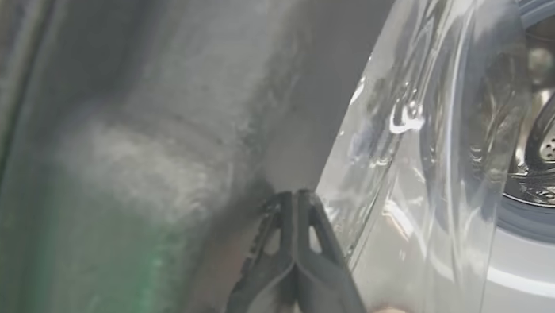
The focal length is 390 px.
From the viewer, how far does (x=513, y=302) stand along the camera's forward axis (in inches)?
21.31

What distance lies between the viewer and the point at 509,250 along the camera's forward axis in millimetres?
530

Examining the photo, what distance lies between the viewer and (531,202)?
512 mm

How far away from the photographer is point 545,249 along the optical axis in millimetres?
506
